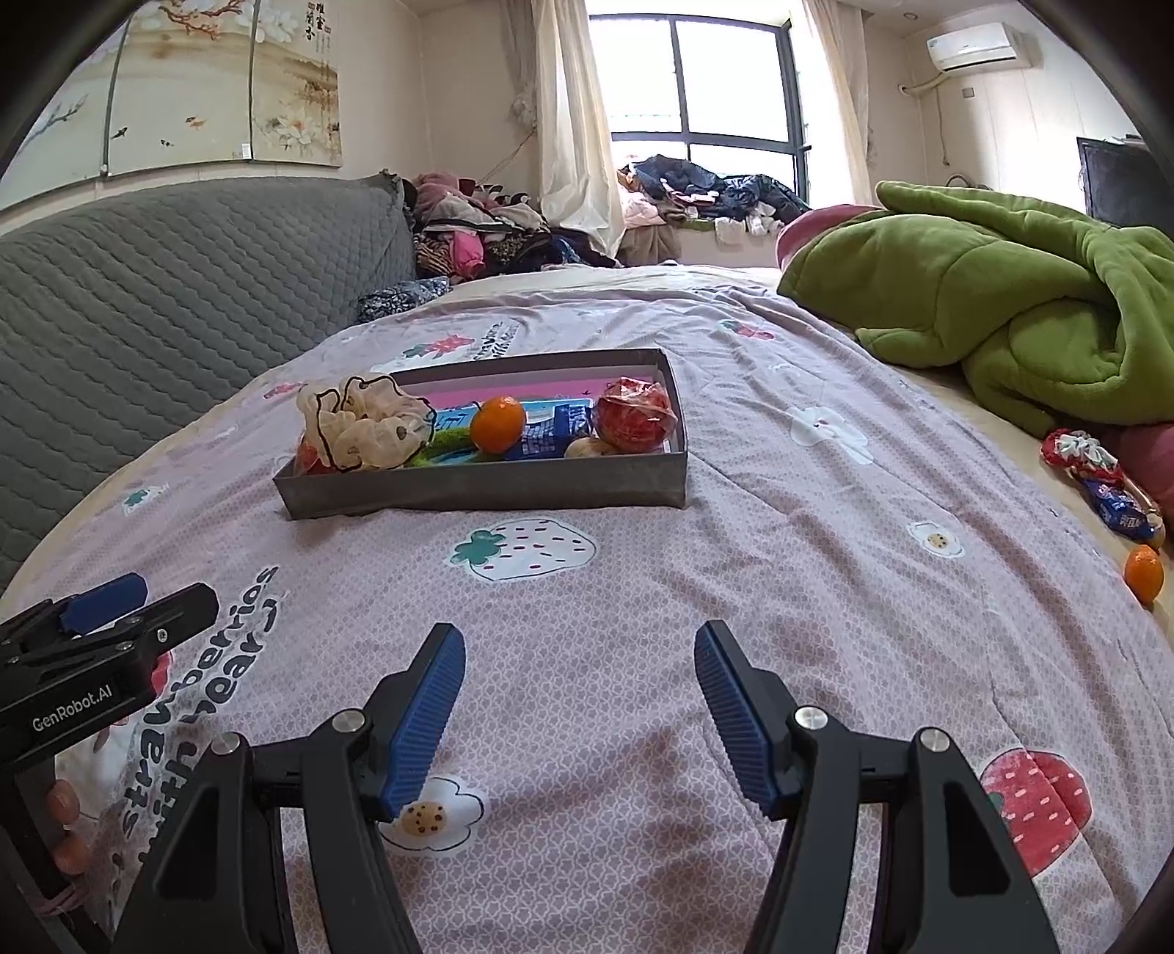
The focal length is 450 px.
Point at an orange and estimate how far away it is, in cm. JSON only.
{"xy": [495, 428], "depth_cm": 27.7}
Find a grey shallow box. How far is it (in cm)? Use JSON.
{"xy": [621, 478], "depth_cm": 25.7}
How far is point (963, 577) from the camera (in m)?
0.164
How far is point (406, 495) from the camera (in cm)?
27.5
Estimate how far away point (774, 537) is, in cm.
21.7
